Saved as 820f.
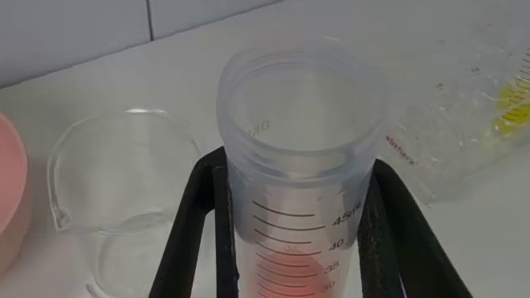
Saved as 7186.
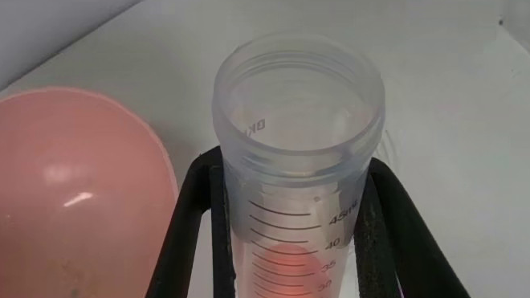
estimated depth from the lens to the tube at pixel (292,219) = 0.108 m.
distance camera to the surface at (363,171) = 0.109 m.
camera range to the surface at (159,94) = 0.369 m.
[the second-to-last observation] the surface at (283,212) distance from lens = 0.107 m.
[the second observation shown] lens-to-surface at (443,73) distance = 0.364 m.
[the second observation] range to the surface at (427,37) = 0.375 m.
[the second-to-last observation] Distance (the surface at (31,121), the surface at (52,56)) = 0.064 m.
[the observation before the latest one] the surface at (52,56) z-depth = 0.444 m.
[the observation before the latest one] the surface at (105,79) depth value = 0.452 m.
